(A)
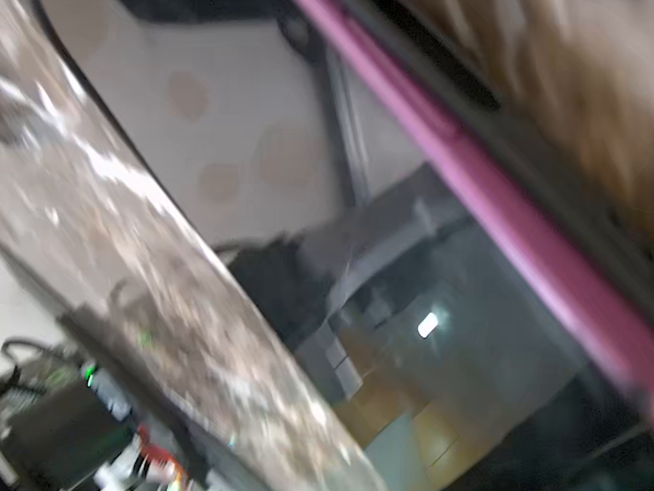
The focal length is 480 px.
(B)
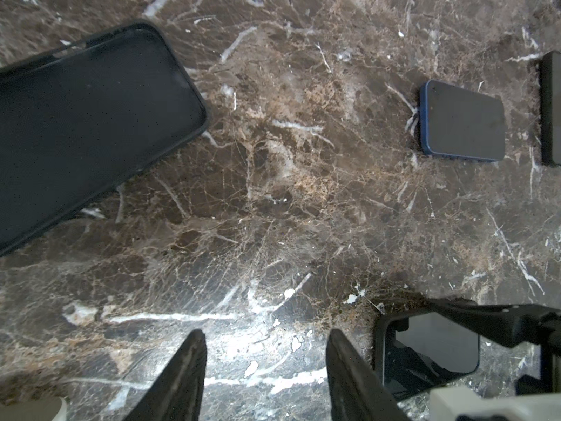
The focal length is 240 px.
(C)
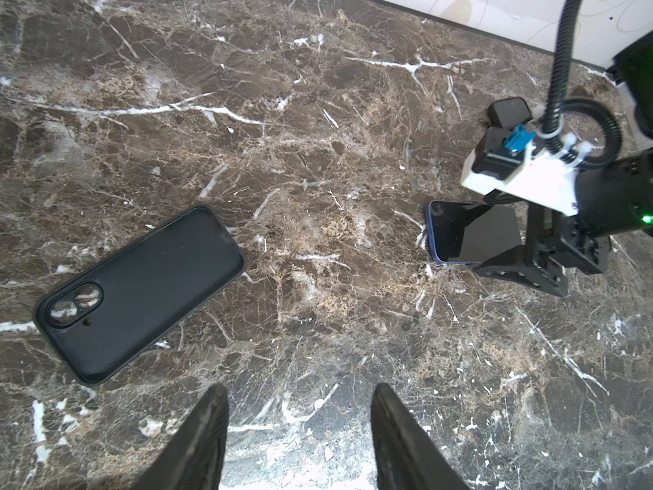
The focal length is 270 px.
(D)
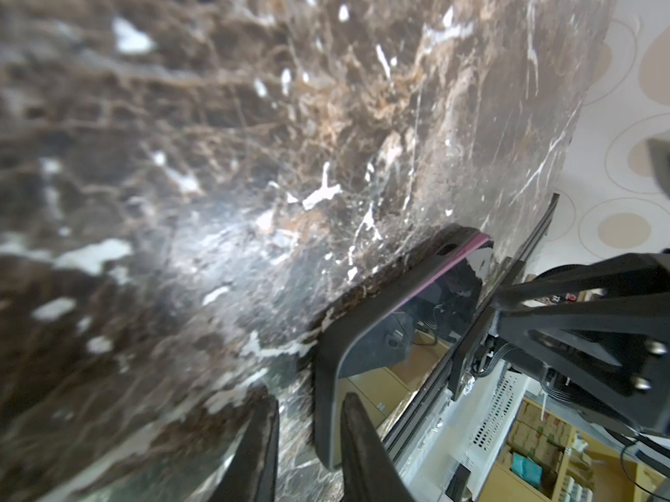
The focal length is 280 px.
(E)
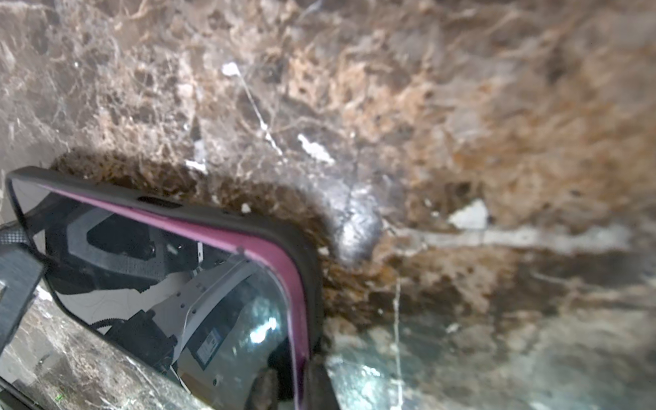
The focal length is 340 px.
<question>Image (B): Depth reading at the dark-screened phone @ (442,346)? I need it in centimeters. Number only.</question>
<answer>26.7</answer>
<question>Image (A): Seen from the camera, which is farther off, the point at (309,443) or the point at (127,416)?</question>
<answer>point at (127,416)</answer>
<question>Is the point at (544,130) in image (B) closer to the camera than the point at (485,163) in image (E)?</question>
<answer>no</answer>
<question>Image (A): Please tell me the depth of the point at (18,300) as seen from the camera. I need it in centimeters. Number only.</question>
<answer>66.9</answer>
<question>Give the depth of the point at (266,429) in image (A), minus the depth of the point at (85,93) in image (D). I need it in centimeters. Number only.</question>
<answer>17.4</answer>
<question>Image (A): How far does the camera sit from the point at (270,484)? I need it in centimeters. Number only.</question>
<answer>26.1</answer>
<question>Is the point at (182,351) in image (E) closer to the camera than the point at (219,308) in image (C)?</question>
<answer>yes</answer>
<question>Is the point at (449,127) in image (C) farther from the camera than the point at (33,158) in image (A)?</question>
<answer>yes</answer>
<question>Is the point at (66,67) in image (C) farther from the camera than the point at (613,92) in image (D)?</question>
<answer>no</answer>
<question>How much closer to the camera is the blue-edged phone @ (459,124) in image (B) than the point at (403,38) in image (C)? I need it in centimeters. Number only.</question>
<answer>13.2</answer>
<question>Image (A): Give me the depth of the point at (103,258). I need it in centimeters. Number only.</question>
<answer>27.8</answer>
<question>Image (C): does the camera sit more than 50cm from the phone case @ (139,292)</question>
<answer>no</answer>
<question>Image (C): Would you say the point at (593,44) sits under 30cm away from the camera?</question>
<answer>no</answer>
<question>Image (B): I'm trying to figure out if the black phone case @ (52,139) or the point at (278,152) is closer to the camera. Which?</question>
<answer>black phone case @ (52,139)</answer>
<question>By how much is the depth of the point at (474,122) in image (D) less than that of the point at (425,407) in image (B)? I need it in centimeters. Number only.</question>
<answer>10.0</answer>
